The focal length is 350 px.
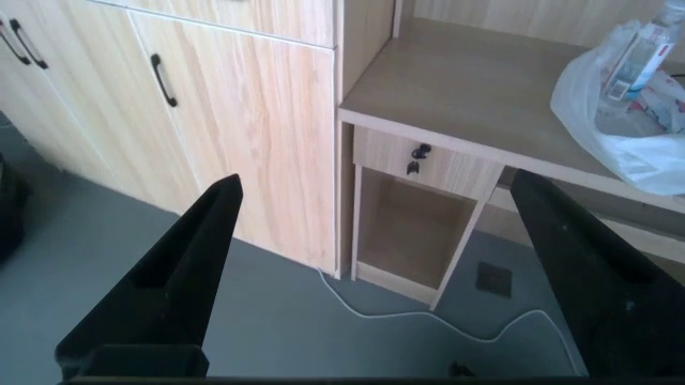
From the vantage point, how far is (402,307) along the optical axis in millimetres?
964

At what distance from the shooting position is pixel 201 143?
2.550 feet

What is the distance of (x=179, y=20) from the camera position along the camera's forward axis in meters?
0.58

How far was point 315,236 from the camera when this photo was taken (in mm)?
865

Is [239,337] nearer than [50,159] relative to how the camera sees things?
Yes

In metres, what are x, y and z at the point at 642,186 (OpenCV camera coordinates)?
(0.396, -0.018, 0.459)

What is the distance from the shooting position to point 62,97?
0.86m

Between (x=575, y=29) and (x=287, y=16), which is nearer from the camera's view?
(x=287, y=16)

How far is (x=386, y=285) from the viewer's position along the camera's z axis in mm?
971

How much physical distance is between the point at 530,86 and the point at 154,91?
2.380 ft

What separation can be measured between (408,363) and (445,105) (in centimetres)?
63.7

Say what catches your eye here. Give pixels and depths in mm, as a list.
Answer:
- bag (626,112): 586 mm

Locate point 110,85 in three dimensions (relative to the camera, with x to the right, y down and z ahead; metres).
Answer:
(-0.495, -0.248, 0.756)

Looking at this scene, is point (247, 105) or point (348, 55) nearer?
point (348, 55)

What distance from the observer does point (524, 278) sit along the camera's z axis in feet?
3.32

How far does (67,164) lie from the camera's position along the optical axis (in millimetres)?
1110

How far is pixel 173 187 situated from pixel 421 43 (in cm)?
72.1

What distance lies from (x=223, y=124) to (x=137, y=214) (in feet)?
1.99
